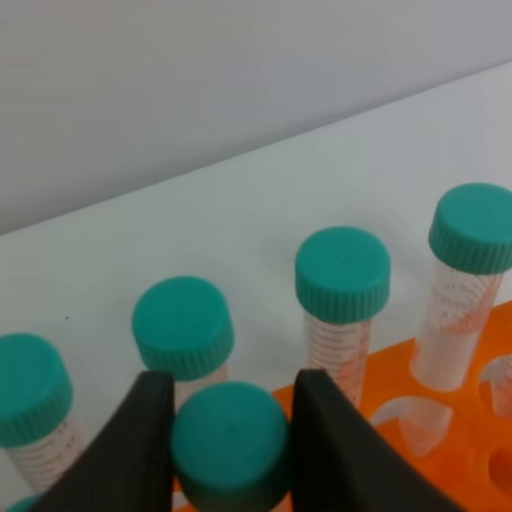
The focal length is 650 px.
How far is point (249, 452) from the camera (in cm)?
10.3
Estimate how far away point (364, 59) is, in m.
0.404
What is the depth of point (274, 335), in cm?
29.1
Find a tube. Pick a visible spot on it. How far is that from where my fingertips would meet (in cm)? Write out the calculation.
Where the fingertips would meet: at (236, 416), depth ≈ 12.4 cm
Tube: at (229, 446), depth ≈ 10.4 cm
Ahead = object depth − fingertip depth = 10.4 − 12.4 = -2.0 cm
Right of the fingertips ≈ -0.2 cm
Down from the fingertips ≈ 0.0 cm
Straight-line distance = √(ahead² + right² + down²) = √((-2.0)² + (-0.2)² + 0.0²) = 2.0 cm
